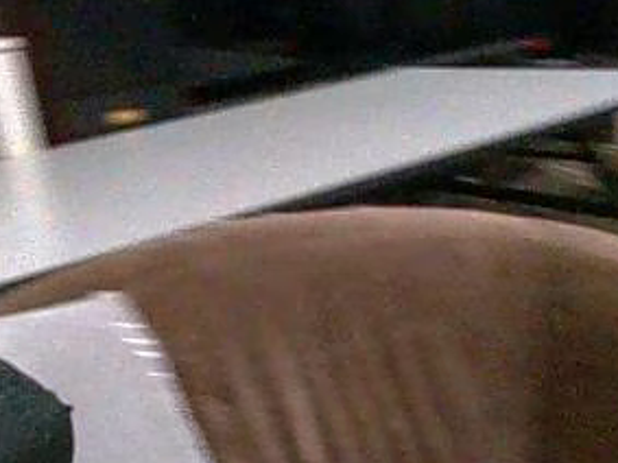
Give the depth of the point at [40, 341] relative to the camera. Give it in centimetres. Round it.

56 centimetres

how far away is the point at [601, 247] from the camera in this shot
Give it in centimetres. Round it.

77 centimetres

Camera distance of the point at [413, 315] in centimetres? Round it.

77 centimetres

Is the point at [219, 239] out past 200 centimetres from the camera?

No

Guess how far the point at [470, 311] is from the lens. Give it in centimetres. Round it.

77 centimetres

